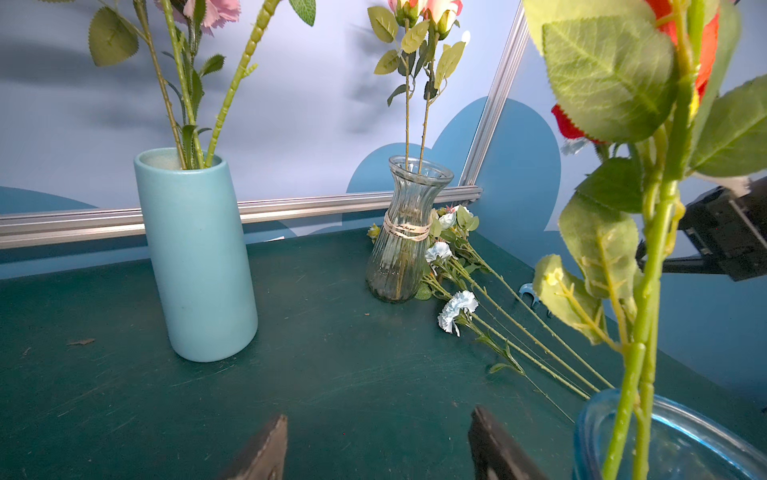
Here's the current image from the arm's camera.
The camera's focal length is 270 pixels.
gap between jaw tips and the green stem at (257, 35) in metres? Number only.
0.221
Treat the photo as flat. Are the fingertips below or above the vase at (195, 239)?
below
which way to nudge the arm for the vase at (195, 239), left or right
left
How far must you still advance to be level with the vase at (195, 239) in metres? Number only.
0.159
